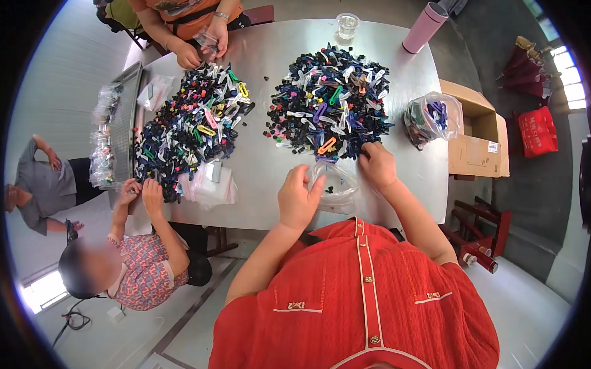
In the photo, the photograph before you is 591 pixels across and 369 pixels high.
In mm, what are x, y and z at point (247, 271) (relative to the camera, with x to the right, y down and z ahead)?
(-101, 179, 361)

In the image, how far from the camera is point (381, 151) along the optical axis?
408 millimetres

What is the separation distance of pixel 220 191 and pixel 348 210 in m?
0.369

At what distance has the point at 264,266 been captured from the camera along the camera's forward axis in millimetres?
350

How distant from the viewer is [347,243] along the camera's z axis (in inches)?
12.14

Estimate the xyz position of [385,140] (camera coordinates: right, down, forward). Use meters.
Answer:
(0.249, -0.122, 0.485)

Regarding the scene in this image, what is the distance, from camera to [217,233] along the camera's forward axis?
119.4 cm

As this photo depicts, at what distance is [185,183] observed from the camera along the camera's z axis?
1.834 ft

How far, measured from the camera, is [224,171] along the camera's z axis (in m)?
0.536

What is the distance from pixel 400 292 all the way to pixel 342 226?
0.762 ft

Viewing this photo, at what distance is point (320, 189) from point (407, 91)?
1.385ft

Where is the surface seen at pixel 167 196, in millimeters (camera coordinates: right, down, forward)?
(-455, 43, 575)

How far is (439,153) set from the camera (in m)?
0.452

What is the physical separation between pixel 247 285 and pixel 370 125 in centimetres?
48.2

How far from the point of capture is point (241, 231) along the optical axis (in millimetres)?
1469

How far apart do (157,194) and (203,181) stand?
0.605 feet

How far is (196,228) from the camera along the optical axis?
0.855 m
